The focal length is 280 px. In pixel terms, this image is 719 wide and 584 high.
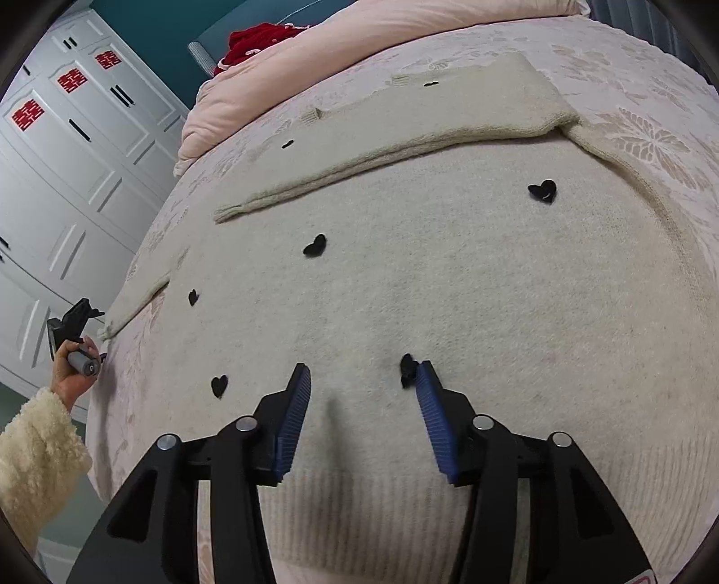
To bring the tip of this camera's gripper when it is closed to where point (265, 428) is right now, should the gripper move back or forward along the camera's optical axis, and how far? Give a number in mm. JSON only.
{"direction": "back", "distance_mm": 52}

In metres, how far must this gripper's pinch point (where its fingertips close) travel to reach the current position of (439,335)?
0.042

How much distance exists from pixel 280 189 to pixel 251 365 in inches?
7.02

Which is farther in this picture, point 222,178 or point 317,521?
point 222,178

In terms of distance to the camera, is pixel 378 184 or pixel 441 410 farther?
pixel 378 184

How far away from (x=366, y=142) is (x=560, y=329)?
0.780 feet

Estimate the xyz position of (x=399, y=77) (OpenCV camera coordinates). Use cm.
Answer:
(6.4, -37.6, 35.1)

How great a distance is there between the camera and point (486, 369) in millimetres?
113

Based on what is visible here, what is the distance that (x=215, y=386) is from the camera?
0.604 ft

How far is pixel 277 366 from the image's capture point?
0.544ft

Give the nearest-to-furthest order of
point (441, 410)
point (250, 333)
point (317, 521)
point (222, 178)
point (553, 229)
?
point (441, 410) < point (317, 521) < point (553, 229) < point (250, 333) < point (222, 178)

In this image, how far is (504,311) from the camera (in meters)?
0.121

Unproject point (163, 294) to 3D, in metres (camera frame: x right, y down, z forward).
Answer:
(-0.298, -0.012, 0.343)

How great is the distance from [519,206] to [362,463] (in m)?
0.169

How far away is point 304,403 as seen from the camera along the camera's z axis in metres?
0.110

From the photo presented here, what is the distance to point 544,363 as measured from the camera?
103 mm

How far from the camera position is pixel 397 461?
11.0cm

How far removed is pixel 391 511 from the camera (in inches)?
3.90

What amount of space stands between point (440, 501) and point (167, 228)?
0.682 meters

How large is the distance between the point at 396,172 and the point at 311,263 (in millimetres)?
101

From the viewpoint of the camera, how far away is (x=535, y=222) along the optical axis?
0.136 meters

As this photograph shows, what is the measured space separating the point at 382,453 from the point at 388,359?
0.153 ft

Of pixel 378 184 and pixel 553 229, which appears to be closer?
pixel 553 229

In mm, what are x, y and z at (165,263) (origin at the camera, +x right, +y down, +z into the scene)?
(-345, -70, 399)

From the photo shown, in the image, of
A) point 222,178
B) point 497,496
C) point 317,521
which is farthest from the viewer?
point 222,178

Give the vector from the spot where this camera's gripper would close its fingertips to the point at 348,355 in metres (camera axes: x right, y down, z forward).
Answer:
(-0.008, -0.008, 0.019)

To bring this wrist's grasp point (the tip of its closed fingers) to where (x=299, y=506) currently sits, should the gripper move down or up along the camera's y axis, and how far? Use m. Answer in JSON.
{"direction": "down", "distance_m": 0.071}
